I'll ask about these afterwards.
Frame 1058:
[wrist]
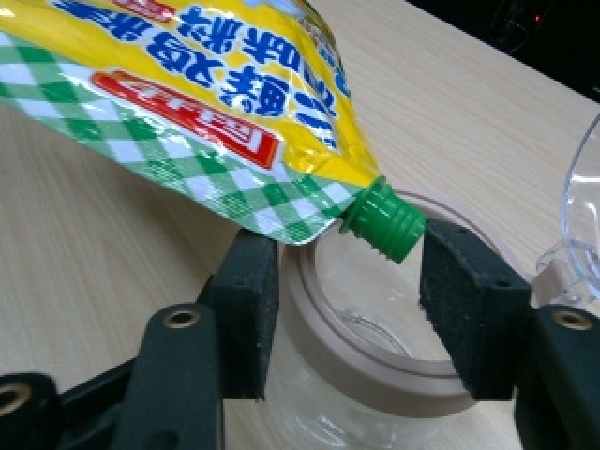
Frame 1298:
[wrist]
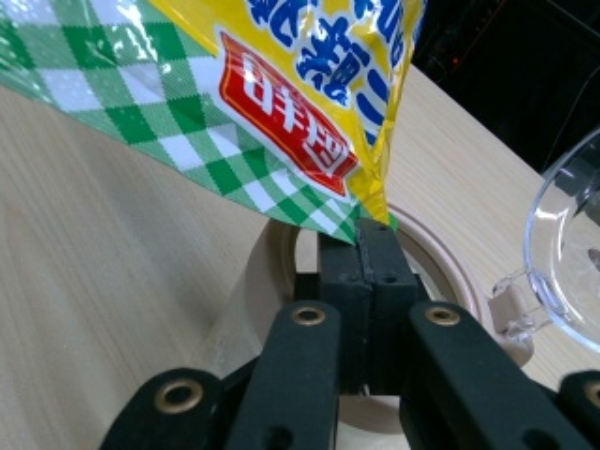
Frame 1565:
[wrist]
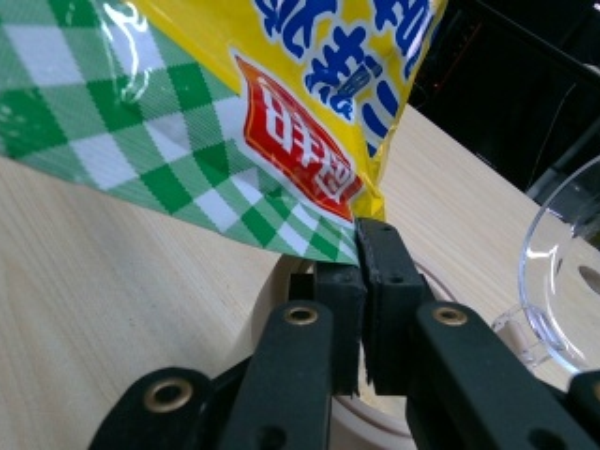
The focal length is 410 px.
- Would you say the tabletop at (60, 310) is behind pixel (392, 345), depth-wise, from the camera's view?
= yes
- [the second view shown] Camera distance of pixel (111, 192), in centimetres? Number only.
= 22.1
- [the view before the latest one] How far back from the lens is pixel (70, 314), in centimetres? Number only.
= 17.2
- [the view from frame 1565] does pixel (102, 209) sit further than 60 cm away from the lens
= no
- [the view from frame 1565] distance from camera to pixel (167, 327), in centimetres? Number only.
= 20.1
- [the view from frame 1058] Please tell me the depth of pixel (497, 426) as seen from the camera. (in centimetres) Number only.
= 18.9
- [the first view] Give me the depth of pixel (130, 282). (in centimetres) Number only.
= 21.7
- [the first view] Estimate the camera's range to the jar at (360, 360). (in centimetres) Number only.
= 10.2
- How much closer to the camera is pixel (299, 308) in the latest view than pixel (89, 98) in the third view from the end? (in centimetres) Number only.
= 2.8
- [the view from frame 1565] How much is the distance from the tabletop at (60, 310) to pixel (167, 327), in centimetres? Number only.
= 4.7
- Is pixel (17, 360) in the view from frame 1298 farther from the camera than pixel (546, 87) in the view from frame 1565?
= no
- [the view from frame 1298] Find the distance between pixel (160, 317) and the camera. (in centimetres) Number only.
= 18.6
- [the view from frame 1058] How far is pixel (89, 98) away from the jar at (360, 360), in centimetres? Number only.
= 9.4
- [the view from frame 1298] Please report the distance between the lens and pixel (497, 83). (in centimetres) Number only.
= 171.4
